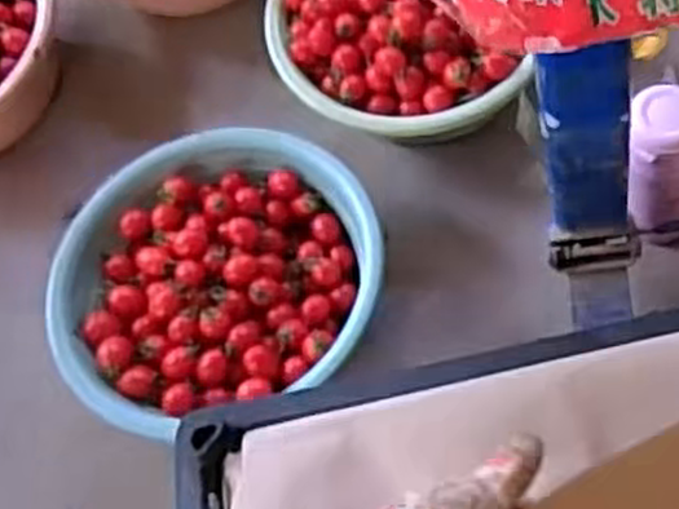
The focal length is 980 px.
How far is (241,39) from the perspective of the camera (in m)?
1.09

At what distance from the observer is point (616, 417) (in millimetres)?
504

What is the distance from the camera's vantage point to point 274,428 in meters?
0.56

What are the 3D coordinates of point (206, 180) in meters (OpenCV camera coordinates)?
(-0.106, -0.064, 0.877)

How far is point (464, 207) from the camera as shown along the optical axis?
955 mm

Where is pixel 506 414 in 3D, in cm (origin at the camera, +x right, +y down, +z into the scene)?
(8.9, 8.4, 51.6)

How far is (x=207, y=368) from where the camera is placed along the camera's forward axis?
31.87 inches

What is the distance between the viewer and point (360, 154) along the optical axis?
0.97 metres

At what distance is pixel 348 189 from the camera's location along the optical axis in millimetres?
823

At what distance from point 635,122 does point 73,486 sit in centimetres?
56.3

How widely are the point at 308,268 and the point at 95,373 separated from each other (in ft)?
0.59

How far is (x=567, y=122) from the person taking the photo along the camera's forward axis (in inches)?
23.94

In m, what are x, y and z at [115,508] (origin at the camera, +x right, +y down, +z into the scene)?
(-0.179, 0.214, 0.906)

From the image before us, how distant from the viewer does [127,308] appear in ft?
2.78
